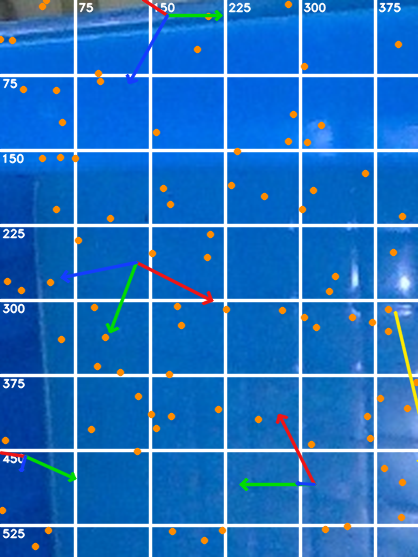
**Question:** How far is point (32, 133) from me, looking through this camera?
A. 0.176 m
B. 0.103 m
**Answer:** B. 0.103 m

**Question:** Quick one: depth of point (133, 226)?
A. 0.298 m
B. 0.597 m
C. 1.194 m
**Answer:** A. 0.298 m

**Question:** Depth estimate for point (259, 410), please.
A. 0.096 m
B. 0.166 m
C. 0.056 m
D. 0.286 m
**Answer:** D. 0.286 m

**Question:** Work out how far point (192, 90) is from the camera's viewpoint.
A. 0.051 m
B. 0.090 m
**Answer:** B. 0.090 m

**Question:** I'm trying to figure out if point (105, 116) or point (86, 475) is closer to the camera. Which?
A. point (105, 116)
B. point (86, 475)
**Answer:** A. point (105, 116)

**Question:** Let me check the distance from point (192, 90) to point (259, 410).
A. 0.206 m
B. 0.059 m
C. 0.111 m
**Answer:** A. 0.206 m

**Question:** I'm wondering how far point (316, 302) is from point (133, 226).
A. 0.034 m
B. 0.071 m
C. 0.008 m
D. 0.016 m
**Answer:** B. 0.071 m

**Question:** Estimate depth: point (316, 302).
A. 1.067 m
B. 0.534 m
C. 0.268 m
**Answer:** C. 0.268 m

